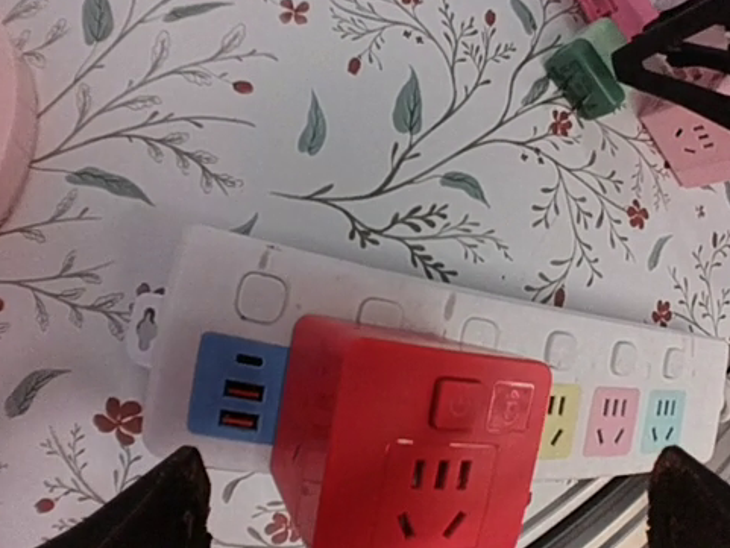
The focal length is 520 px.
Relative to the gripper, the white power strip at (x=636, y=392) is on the right.
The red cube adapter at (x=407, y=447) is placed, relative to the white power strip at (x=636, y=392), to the left in this shot.
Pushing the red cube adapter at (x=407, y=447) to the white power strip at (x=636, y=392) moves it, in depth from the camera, farther
